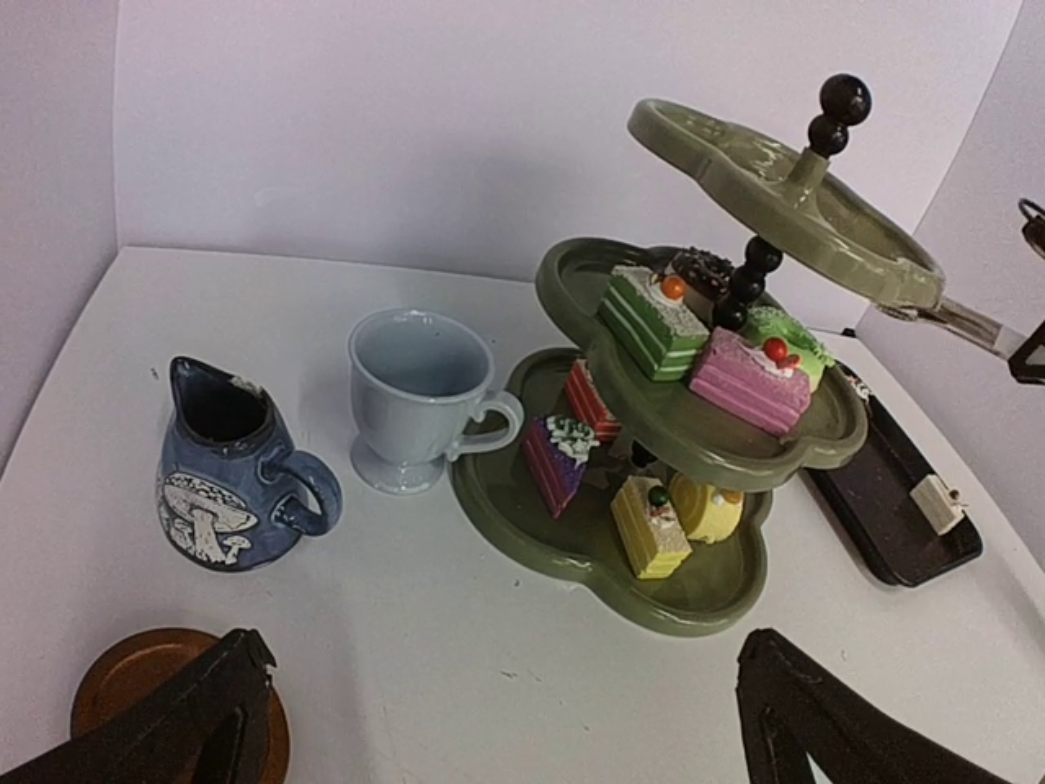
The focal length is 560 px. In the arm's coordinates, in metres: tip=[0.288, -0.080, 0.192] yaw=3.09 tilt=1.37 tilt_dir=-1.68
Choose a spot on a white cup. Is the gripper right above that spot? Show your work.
White cup: at (422, 368)
Where the gripper would land: below the image
Gap right in the image ~ -0.020 m
Gap up in the image ~ 0.248 m
Image right, in the arm's axes = (cos(yaw), sin(yaw)) = (cos(3.09), sin(3.09)) = (-0.999, 0.052)
Image up, in the arm's axes = (-sin(yaw), cos(yaw)) = (-0.052, -0.999)
Move = gap right * image right + gap up * image up = -0.020 * (-0.999, 0.052) + 0.248 * (-0.052, -0.999) = (0.007, -0.249) m
Goal = tip + move = (0.288, -0.080) + (0.007, -0.249) = (0.295, -0.329) m
Length of the move = sqrt(0.007**2 + (-0.249)**2) = 0.249 m
Lined up (within 0.02 m)? 0.249 >= 0.02, so no
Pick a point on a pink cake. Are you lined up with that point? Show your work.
Pink cake: at (738, 379)
Where the gripper would land: below the image
Gap right in the image ~ 0.143 m
Gap up in the image ~ 0.189 m
Image right, in the arm's axes = (cos(yaw), sin(yaw)) = (cos(3.09), sin(3.09)) = (-0.999, 0.052)
Image up, in the arm's axes = (-sin(yaw), cos(yaw)) = (-0.052, -0.999)
Move = gap right * image right + gap up * image up = 0.143 * (-0.999, 0.052) + 0.189 * (-0.052, -0.999) = (-0.153, -0.181) m
Goal = tip + move = (0.288, -0.080) + (-0.153, -0.181) = (0.135, -0.261) m
Length of the move = sqrt((-0.153)**2 + (-0.181)**2) = 0.237 m
Lined up (within 0.02 m)? 0.237 >= 0.02, so no
